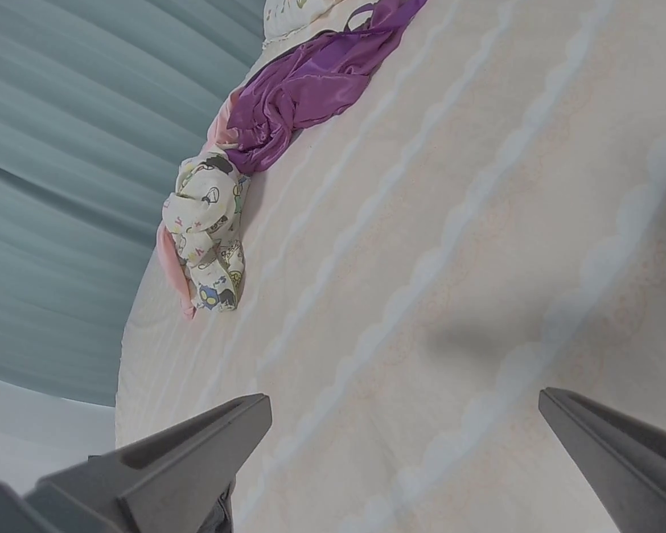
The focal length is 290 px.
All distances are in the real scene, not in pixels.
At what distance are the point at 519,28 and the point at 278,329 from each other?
0.316m

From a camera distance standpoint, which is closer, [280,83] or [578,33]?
[578,33]

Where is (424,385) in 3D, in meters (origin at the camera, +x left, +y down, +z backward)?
(-0.045, 0.062, -0.140)

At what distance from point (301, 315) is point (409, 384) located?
0.383ft

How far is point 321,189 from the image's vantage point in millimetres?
280

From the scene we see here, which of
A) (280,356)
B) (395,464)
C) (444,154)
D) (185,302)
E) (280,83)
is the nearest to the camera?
(395,464)

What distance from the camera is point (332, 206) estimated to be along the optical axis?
0.256 meters

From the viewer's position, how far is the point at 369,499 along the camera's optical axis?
143 mm

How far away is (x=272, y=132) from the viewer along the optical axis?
39.1cm

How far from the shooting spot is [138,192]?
4.826 feet

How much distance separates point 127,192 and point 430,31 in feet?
5.633

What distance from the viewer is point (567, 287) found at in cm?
9.8

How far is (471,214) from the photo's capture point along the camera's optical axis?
147 millimetres

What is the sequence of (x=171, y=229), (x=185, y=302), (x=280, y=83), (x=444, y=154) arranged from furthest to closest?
(x=185, y=302) > (x=171, y=229) > (x=280, y=83) > (x=444, y=154)

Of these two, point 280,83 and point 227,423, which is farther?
point 280,83

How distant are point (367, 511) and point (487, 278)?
0.147 m

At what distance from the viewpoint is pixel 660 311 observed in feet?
0.216

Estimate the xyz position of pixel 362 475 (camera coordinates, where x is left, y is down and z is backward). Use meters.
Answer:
(-0.012, 0.121, -0.152)

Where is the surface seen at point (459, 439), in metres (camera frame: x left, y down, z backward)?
(-0.055, 0.082, -0.117)

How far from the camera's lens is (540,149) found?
4.80 inches

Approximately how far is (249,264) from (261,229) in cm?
4.4

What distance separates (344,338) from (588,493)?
6.27 inches

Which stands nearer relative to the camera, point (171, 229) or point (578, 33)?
point (578, 33)
